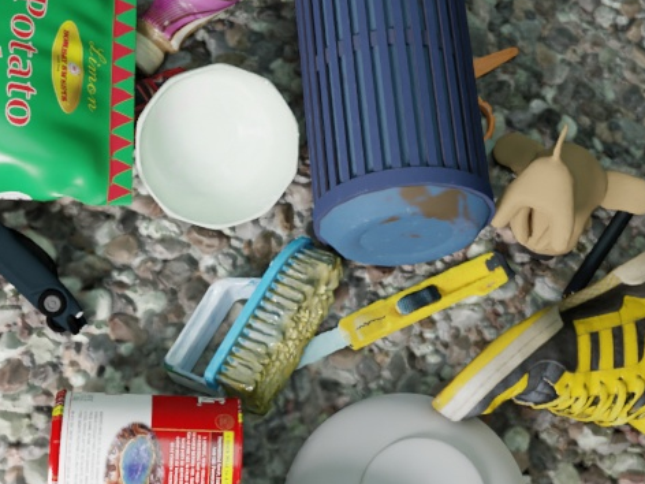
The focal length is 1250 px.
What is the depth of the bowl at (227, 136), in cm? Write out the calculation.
Opposite edges: (217, 63), (217, 229)
Physical span across the line of sight ≈ 11.9 cm
Span in the image = 229 - 63 = 166 px
Depth = focal length * physical span / span in the image = 1250 * 11.9 / 166 = 89.6 cm
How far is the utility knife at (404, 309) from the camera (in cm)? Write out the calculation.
Opposite edges: (303, 352), (507, 264)
Physical span across the line of sight ≈ 16.5 cm
Span in the image = sqrt((507 - 303)^2 + (352 - 264)^2) = 222 px
Depth = focal length * physical span / span in the image = 1250 * 16.5 / 222 = 92.9 cm
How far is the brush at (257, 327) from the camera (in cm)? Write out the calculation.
Opposite edges: (309, 238), (210, 393)
Physical span across the line of sight ≈ 13.0 cm
Span in the image = sqrt((309 - 210)^2 + (393 - 238)^2) = 184 px
Depth = focal length * physical span / span in the image = 1250 * 13.0 / 184 = 88.3 cm
